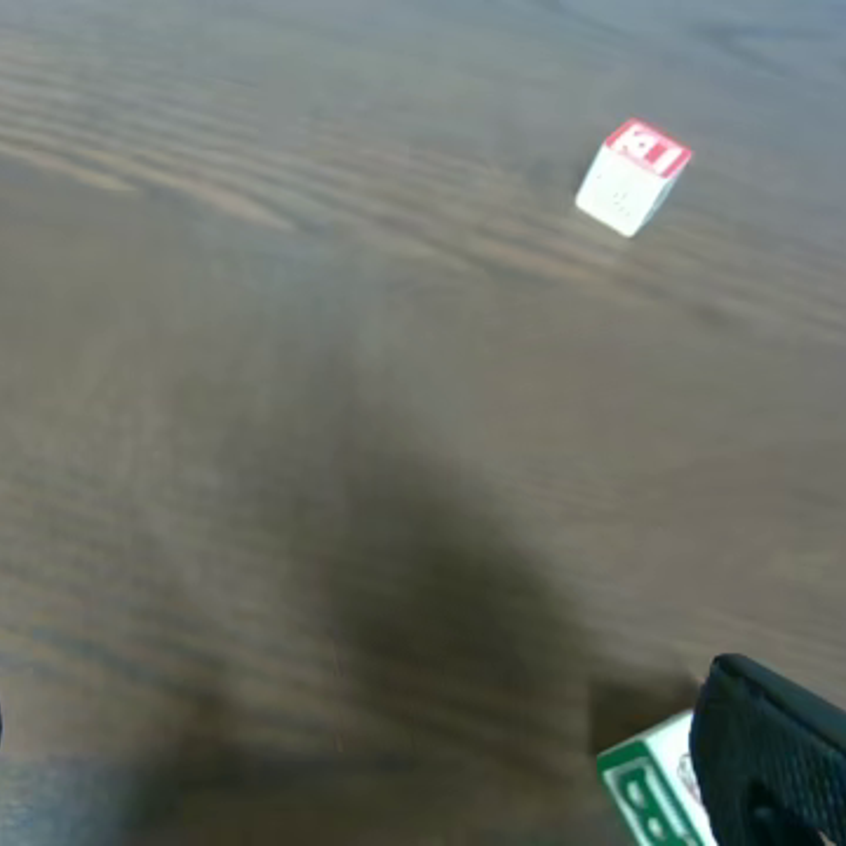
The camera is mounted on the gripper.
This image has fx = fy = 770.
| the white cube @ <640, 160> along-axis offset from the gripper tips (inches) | 10 |
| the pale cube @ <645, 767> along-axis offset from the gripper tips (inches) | 2 |
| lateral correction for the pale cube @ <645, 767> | right |
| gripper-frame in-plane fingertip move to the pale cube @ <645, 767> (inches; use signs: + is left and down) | -3, 3 |
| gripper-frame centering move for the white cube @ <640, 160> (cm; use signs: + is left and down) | -12, -3 |
